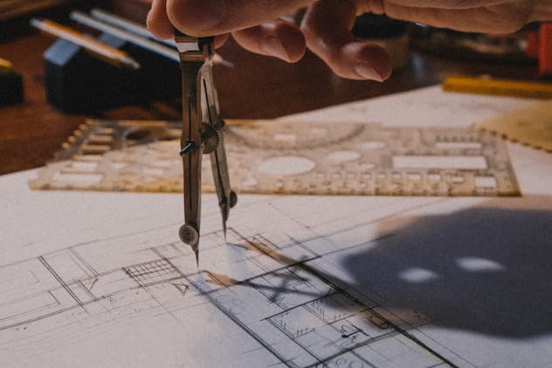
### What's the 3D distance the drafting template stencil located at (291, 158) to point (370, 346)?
Roughly 161mm

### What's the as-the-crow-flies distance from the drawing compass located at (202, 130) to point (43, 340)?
Roughly 99mm

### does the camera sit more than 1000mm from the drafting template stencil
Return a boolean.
False

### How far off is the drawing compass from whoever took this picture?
Roughly 515mm

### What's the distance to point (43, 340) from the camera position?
Roughly 471mm

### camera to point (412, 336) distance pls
Roughly 475mm

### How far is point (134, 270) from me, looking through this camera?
Roughly 514mm

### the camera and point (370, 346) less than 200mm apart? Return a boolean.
False

